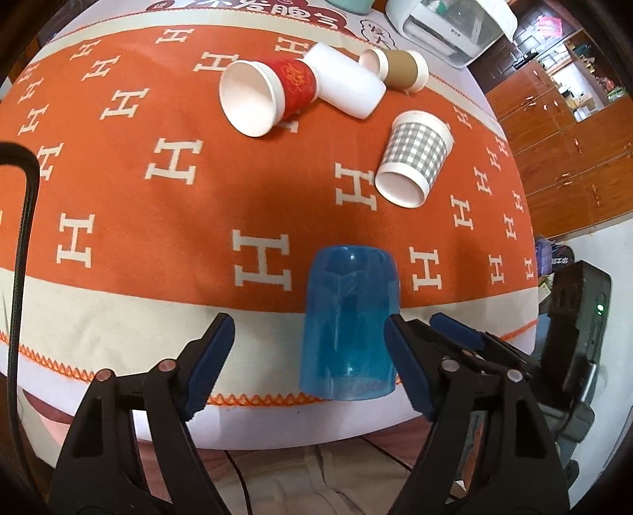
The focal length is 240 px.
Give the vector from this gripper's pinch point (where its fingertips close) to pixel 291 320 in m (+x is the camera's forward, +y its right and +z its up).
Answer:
(0.062, -0.015, -0.023)

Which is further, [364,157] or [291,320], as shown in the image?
[364,157]

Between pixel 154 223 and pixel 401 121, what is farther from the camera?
pixel 401 121

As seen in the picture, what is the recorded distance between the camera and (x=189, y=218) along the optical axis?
180mm

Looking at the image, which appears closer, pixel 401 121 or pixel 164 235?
pixel 164 235

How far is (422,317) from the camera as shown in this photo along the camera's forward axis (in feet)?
0.78

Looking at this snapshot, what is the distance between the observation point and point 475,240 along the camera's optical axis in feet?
0.98

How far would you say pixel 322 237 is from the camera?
0.707 ft

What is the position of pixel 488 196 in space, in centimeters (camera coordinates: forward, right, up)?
(34.2, 31.7, 9.4)

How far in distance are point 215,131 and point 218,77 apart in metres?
0.09

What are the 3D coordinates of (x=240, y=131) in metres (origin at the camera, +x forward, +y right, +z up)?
(0.209, -0.068, 0.114)

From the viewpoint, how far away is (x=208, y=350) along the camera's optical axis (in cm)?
8.7

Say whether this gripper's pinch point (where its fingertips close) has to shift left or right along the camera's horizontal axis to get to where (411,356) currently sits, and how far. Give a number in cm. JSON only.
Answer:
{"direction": "right", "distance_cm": 3.9}

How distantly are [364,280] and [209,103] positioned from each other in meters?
0.23

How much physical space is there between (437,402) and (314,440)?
0.18 metres

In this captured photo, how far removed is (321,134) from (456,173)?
22.6 centimetres

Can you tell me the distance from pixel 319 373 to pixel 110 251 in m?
0.19

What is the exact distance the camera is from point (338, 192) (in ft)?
0.76

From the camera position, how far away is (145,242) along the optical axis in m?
0.16

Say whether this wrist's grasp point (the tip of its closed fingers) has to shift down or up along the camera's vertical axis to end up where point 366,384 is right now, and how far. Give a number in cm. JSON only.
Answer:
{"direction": "down", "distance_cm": 5.3}

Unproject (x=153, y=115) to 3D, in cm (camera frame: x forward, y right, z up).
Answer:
(18.1, -16.0, 13.5)

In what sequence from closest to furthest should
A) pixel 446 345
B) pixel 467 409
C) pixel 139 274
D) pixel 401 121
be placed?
pixel 467 409
pixel 446 345
pixel 139 274
pixel 401 121

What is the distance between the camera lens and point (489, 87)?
182.4 centimetres

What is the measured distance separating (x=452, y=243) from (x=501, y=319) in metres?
0.18

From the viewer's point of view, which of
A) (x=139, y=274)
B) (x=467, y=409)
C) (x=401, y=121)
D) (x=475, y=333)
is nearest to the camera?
(x=467, y=409)

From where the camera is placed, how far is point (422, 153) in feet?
0.66

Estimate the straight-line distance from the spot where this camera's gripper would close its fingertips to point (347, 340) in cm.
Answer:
3.6
